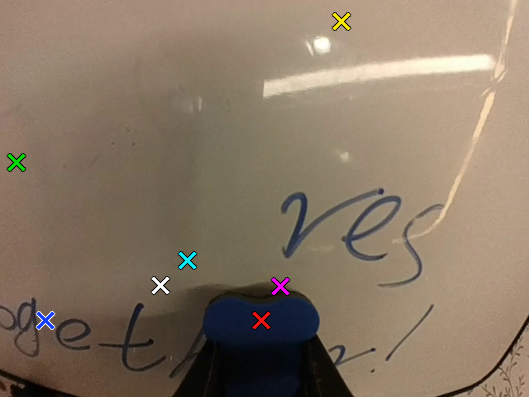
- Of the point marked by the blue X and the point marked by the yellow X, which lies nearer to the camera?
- the point marked by the yellow X
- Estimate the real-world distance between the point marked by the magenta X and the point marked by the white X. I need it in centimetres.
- about 4.0cm
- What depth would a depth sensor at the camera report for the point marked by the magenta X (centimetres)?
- about 9.6cm
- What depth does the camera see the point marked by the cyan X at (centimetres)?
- about 9.0cm
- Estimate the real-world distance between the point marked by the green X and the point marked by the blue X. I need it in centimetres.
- about 6.5cm
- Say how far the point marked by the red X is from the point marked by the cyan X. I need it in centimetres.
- about 2.9cm
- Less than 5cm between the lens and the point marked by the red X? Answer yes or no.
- no
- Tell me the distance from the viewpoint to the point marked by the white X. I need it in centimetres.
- about 9.2cm
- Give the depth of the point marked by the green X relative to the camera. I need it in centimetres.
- about 7.4cm
